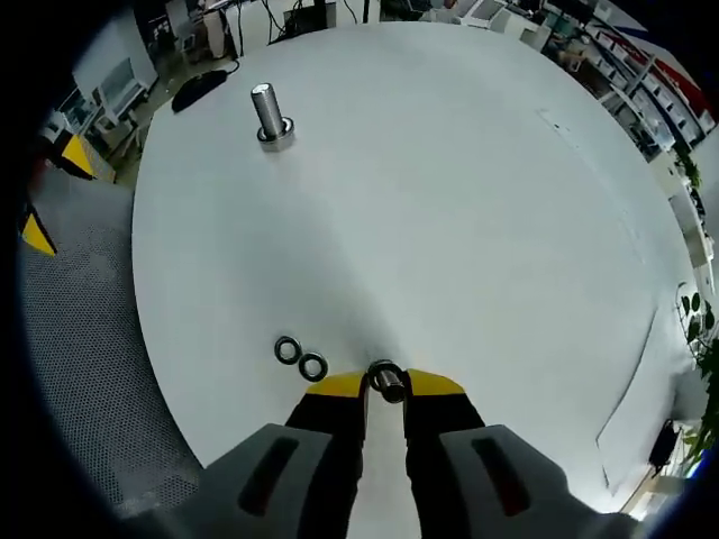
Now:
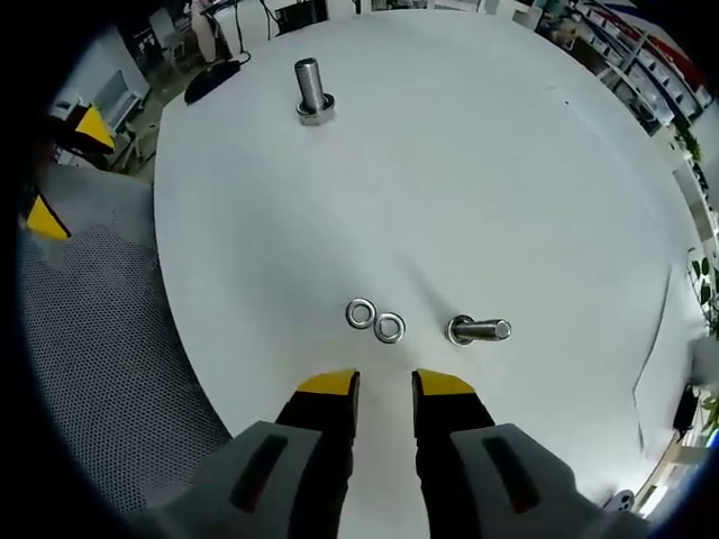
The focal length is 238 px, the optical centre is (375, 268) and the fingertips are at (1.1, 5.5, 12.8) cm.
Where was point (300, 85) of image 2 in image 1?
[258, 112]
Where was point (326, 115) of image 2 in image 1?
[285, 141]
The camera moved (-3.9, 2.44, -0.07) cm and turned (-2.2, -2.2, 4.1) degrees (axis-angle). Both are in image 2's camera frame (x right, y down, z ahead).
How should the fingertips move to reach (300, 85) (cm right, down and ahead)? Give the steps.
In image 1: (258, 112)
Lens distortion: too large to triangulate
Depth by eye ≈ 15.3 cm
Right of the camera ≈ -6.4 cm
Down from the camera ≈ -15.7 cm
From the fingertips = (right, down, depth) - fingertips = (-6.4, -15.7, 15.3) - (1.1, 5.5, 12.8) = (-7.5, -21.2, 2.5) cm
If I closed now, would that point be between the fingertips? no
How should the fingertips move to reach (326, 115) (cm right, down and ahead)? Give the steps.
In image 1: (285, 141)
Lens distortion: too large to triangulate
Depth by eye ≈ 18.6 cm
Right of the camera ≈ -4.6 cm
Down from the camera ≈ -14.3 cm
From the fingertips = (right, down, depth) - fingertips = (-4.6, -14.3, 18.6) - (1.1, 5.5, 12.8) = (-5.7, -19.8, 5.8) cm
If I closed now, would that point be between the fingertips? no
